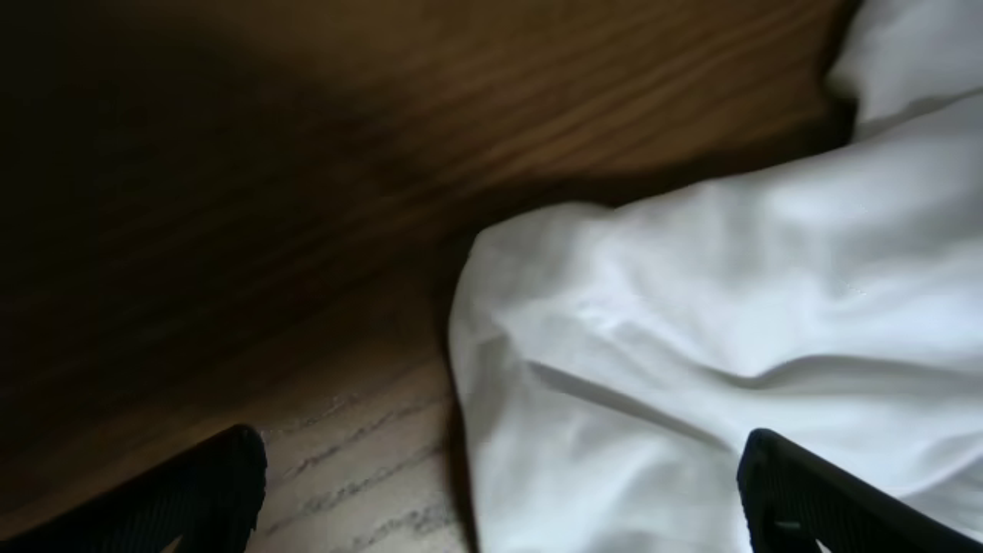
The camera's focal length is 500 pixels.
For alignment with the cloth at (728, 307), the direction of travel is right.
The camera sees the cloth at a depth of seventeen centimetres.
